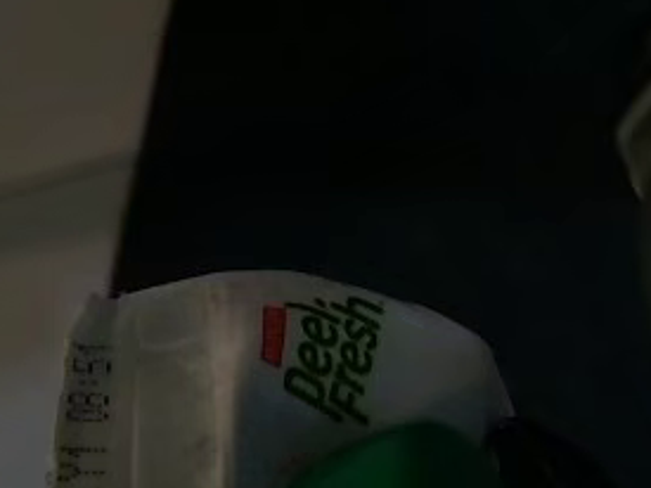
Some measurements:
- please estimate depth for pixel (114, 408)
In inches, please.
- 3.2 in
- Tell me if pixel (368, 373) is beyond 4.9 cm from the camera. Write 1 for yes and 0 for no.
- 1
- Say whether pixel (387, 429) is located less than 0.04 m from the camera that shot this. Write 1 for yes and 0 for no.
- 0
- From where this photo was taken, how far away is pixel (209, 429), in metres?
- 0.077 m
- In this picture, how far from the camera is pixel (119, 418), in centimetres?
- 8.0 cm
